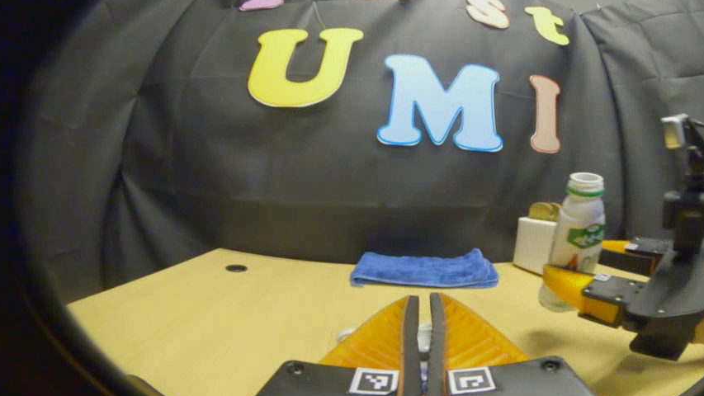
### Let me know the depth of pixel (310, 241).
The camera is 77.6 cm from pixel (310, 241).

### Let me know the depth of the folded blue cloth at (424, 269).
The camera is 63.0 cm from the folded blue cloth at (424, 269).

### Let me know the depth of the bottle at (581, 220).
The camera is 18.2 cm from the bottle at (581, 220).

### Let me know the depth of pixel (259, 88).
The camera is 74.4 cm from pixel (259, 88).

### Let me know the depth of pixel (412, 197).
The camera is 72.6 cm from pixel (412, 197).

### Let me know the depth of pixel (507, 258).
The camera is 72.3 cm from pixel (507, 258).

